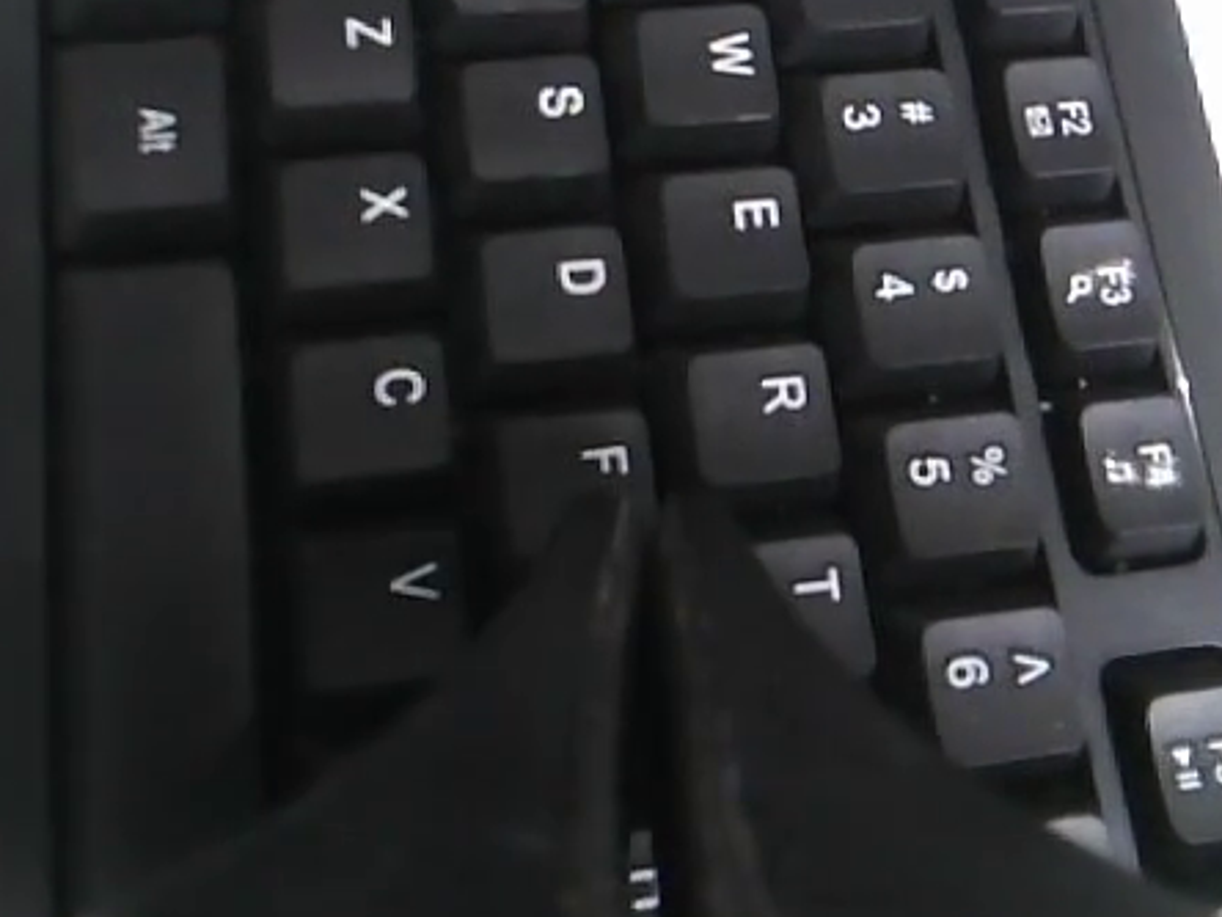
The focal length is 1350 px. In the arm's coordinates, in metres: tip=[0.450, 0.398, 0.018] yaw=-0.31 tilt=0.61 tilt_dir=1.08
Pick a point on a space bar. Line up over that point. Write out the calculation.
Space bar: pixel (163, 764)
Going straight down, the gripper lands at: (632, 661)
Gap right in the picture: about -0.041 m
Gap up in the picture: about -0.009 m
Picture right, in the arm's axes = (cos(yaw), sin(yaw)) = (cos(-0.31), sin(-0.31)) = (0.952, -0.305)
Picture up, in the arm's axes = (-sin(yaw), cos(yaw)) = (0.305, 0.952)
Move = gap right * picture right + gap up * picture up = -0.041 * (0.952, -0.305) + (-0.009) * (0.305, 0.952) = (-0.042, 0.004) m
New position = tip + move = (0.450, 0.398) + (-0.042, 0.004) = (0.408, 0.402) m
Length of the move = sqrt((-0.042)^2 + 0.004^2) = 0.042 m
Lined up to begin with (within 0.02 m)? 0.042 >= 0.02, so no
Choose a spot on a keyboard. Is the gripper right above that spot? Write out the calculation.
Keyboard: pixel (449, 106)
Going straight down, the gripper lands at: (632, 661)
Gap right in the picture: about -0.020 m
Gap up in the picture: about 0.056 m
Picture right, in the arm's axes = (cos(yaw), sin(yaw)) = (cos(-0.31), sin(-0.31)) = (0.952, -0.305)
Picture up, in the arm's axes = (-sin(yaw), cos(yaw)) = (0.305, 0.952)
Move = gap right * picture right + gap up * picture up = -0.020 * (0.952, -0.305) + 0.056 * (0.305, 0.952) = (-0.002, 0.059) m
New position = tip + move = (0.450, 0.398) + (-0.002, 0.059) = (0.448, 0.457) m
Length of the move = sqrt((-0.002)^2 + 0.059^2) = 0.059 m
Lined up (within 0.02 m)? 0.059 >= 0.02, so no
